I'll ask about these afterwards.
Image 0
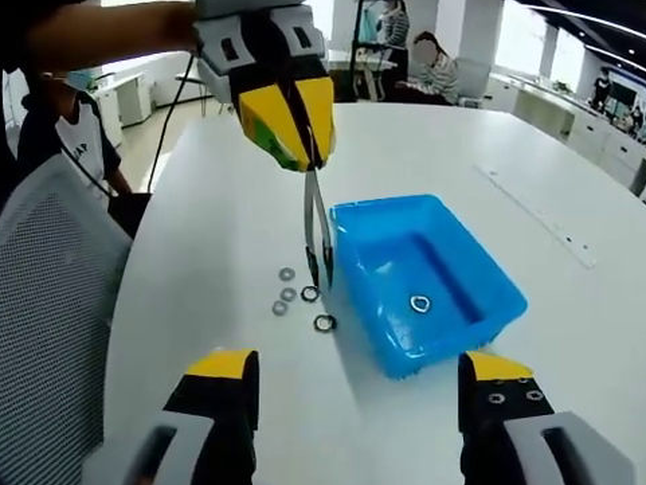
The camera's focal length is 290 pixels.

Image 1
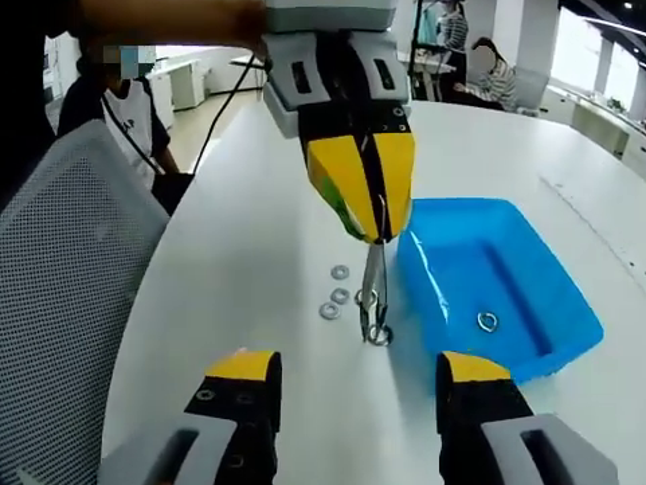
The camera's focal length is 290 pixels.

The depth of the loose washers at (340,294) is 0.229 meters.
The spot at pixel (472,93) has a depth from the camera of 1.765 meters.
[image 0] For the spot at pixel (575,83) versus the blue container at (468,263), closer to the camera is the blue container at (468,263).
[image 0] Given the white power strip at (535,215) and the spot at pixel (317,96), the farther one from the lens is the white power strip at (535,215).
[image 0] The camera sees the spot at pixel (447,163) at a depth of 0.481 meters.
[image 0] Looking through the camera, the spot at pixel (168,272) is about 0.278 meters away.
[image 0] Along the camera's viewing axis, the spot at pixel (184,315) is 0.239 meters out.
